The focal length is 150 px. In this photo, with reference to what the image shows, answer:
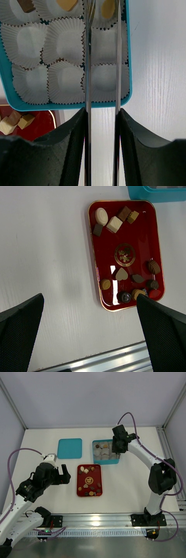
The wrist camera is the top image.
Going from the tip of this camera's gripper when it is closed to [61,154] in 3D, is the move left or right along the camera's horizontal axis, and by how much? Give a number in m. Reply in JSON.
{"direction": "left", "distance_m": 0.021}

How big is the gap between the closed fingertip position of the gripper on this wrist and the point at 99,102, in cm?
8.3

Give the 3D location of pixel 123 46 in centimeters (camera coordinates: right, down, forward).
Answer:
(4.5, -6.8, 21.9)

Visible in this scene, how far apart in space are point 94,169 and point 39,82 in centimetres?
20.9

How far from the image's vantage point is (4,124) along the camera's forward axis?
0.293 metres

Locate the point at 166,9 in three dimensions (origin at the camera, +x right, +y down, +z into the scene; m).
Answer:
(0.109, -0.123, 0.213)

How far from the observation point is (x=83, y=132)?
0.367ft

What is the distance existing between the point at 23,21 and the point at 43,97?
0.405 ft

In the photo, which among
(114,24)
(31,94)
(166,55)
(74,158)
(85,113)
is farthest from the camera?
(31,94)

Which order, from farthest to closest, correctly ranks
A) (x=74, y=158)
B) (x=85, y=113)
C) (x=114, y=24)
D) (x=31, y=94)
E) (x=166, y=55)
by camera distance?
(x=31, y=94) > (x=166, y=55) > (x=114, y=24) > (x=85, y=113) > (x=74, y=158)

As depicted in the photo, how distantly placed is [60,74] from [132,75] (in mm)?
122

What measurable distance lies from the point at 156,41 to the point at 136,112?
12.4cm

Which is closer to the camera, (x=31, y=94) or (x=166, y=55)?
(x=166, y=55)

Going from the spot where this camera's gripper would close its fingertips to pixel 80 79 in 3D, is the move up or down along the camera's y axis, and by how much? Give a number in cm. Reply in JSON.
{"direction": "up", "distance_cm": 4.0}

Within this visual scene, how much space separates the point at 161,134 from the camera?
10.74 inches

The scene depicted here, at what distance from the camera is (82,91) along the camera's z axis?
0.264 metres

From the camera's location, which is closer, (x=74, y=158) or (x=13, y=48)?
(x=74, y=158)

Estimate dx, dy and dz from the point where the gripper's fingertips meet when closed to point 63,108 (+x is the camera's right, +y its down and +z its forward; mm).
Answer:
(-52, 4, 76)

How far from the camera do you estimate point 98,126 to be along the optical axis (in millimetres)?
287

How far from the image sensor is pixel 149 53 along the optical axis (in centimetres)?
23.5

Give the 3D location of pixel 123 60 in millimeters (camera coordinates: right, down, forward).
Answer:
(45, -48, 223)

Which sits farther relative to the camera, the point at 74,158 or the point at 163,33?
the point at 163,33

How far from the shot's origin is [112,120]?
27.9 cm

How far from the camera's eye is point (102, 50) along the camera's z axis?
9.52 inches

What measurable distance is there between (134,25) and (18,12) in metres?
0.180

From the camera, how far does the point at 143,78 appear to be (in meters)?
0.248

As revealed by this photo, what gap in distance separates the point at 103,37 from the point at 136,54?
5.9cm
